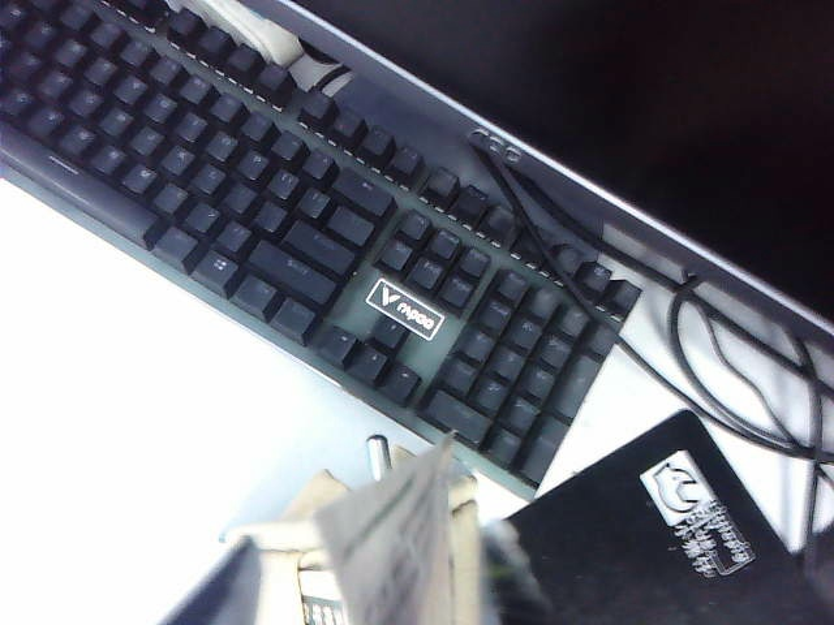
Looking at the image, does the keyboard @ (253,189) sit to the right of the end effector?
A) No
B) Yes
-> A)
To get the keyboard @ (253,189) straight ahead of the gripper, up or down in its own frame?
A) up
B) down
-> B)
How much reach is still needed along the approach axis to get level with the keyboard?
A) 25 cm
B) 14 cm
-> A)
